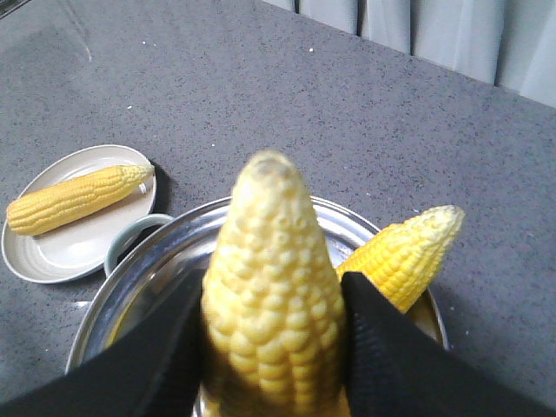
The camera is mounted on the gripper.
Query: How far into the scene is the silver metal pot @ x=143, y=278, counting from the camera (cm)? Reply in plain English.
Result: Its depth is about 32.4 cm.
